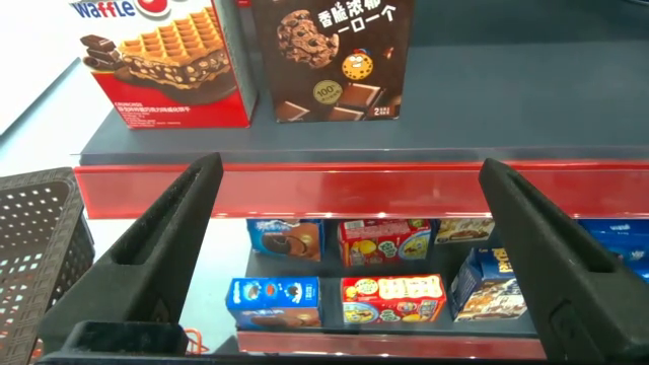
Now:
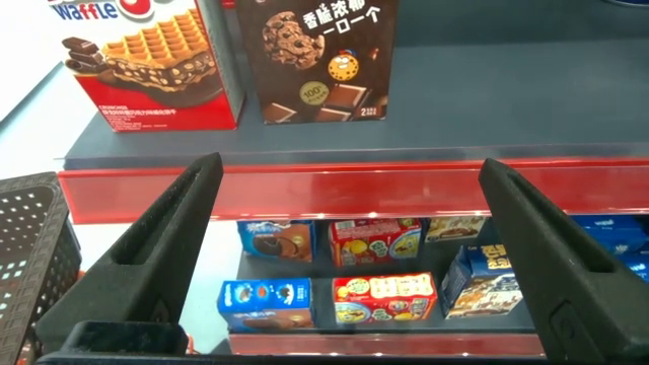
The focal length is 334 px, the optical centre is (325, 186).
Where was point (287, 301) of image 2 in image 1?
[295, 300]
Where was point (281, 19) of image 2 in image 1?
[296, 18]
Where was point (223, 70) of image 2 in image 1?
[237, 68]
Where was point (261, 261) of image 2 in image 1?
[269, 259]
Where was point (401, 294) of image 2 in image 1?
[409, 295]
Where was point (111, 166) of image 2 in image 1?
[125, 162]
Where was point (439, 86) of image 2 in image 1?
[453, 86]
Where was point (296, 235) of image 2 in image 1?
[305, 234]
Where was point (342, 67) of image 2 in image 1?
[356, 66]
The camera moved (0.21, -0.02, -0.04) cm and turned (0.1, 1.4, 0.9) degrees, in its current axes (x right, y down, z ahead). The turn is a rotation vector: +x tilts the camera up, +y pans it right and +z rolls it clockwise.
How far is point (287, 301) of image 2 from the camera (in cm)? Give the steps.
Match in image 1: (295, 300)
Lens distortion: small
With the camera's turn undone = (295, 300) rotated by (-0.1, -1.4, -0.9) degrees = (289, 301)
Parallax in x = 289 - 287 = 2 px, too small to triangulate
Depth by eye ~ 44.2 cm
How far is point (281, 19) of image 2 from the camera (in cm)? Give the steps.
Match in image 1: (296, 18)
Lens distortion: small
With the camera's turn undone = (296, 18) rotated by (-0.1, -1.4, -0.9) degrees = (285, 19)
Parallax in x = 285 - 281 = 4 px, too small to triangulate
Depth by eye ~ 17.8 cm
